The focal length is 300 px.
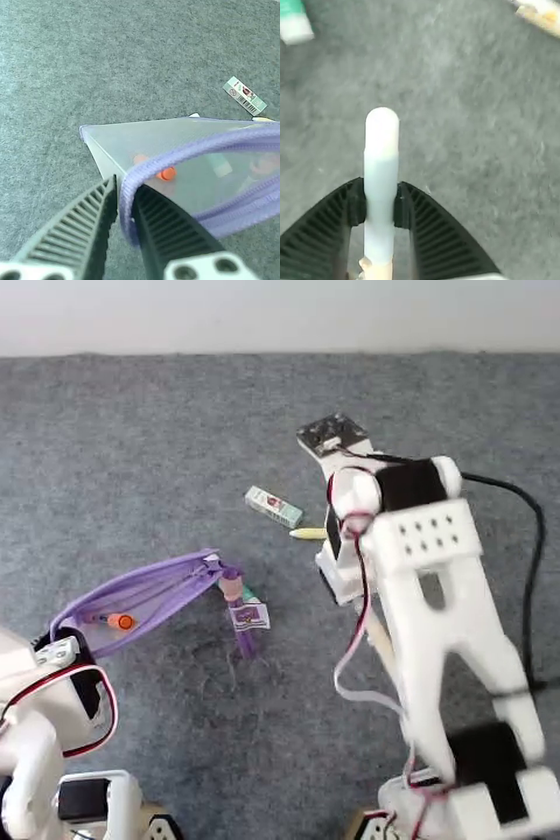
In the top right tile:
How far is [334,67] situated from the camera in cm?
20.8

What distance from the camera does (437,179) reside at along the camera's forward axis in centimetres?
24.2

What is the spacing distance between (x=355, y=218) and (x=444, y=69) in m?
0.13

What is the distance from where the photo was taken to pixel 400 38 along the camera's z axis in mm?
204

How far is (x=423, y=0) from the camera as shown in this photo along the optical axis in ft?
0.64

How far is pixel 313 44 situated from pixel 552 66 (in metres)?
0.17

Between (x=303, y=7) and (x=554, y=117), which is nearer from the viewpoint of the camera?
(x=303, y=7)

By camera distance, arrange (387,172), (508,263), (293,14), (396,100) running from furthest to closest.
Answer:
1. (508,263)
2. (396,100)
3. (293,14)
4. (387,172)

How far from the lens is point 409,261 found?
264 mm

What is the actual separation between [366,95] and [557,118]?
0.466 feet

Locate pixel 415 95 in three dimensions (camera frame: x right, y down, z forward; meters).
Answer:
(-0.004, -0.032, 0.218)

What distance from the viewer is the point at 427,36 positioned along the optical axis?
0.20m

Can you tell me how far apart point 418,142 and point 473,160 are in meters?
0.05

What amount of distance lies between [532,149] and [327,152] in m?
0.16

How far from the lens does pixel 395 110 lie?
0.726 ft

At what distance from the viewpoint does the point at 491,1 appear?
19.8 centimetres

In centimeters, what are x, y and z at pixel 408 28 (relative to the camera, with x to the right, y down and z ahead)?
(-0.8, -7.5, 20.2)

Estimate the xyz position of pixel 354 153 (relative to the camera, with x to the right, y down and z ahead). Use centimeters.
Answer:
(-5.1, 1.1, 23.1)

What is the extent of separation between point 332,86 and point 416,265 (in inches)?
6.23

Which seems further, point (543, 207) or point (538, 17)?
point (543, 207)

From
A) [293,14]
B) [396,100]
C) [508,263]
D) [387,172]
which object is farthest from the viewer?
[508,263]

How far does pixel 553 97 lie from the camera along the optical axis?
22.4 cm

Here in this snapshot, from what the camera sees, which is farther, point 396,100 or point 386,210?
point 396,100
